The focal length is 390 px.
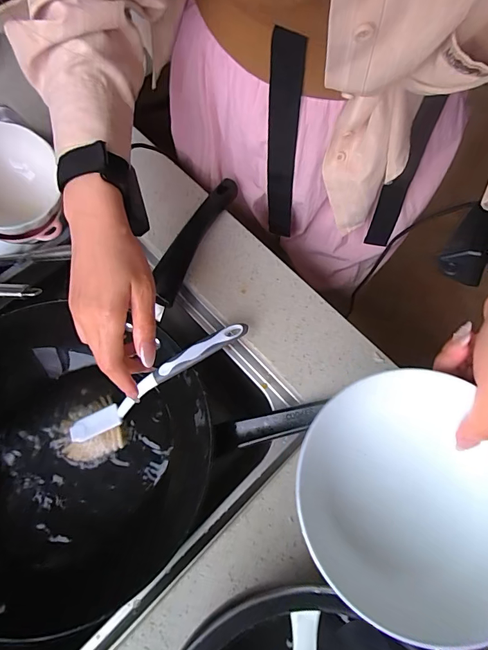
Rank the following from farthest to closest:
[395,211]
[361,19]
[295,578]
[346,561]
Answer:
[395,211], [295,578], [346,561], [361,19]

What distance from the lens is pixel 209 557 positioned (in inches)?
14.80

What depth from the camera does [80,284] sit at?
0.323 metres

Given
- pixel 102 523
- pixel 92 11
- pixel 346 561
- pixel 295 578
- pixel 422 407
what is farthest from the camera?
pixel 102 523

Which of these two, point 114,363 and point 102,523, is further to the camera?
point 102,523

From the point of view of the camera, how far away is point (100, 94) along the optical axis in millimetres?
320

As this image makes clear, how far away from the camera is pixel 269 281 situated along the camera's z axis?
468 millimetres

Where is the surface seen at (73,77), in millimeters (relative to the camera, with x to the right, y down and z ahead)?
(-139, -202, 312)

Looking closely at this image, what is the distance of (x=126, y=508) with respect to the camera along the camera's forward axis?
456mm

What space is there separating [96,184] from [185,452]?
0.316 meters

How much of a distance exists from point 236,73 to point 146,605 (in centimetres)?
53.9

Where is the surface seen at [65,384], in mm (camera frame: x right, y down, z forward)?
(-227, 75, 494)

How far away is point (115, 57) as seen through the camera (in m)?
0.332

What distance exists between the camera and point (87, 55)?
313 millimetres

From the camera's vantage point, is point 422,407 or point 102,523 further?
point 102,523

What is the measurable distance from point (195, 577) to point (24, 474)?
23.9 centimetres

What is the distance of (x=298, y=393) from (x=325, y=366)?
4.3 cm

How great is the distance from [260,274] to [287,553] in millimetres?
297

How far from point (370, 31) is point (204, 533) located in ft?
1.450

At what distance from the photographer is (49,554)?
0.433m

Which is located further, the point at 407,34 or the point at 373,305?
the point at 373,305

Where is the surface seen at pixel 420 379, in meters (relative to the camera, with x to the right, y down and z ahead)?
(0.115, 0.036, 0.254)

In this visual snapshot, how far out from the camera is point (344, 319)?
17.82 inches
